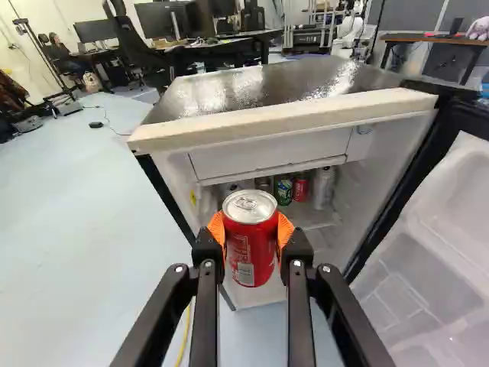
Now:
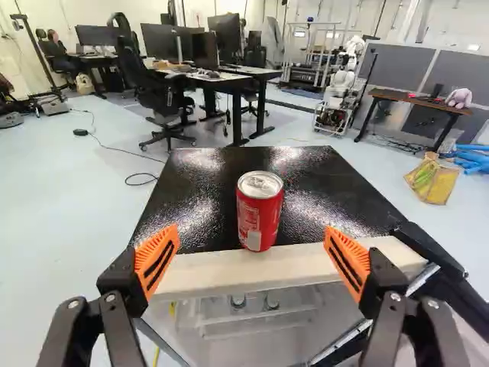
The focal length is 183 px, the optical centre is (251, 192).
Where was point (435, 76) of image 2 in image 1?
[452, 10]
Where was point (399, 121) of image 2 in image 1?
[418, 66]
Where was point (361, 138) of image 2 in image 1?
hidden
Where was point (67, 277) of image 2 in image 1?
[105, 240]
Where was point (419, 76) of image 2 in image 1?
[434, 13]
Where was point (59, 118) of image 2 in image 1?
[74, 116]
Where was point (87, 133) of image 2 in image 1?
[102, 125]
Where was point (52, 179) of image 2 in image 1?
[78, 166]
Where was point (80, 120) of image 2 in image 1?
[94, 114]
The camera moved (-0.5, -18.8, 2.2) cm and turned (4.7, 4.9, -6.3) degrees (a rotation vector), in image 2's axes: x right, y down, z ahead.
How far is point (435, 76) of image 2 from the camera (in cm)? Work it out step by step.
Same point in image 1: (452, 10)
Lens distortion: too large to triangulate
Depth by eye: about 224.3 cm
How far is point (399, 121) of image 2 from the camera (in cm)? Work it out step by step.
Same point in image 1: (418, 66)
Lens distortion: too large to triangulate
Depth by eye: about 262.3 cm
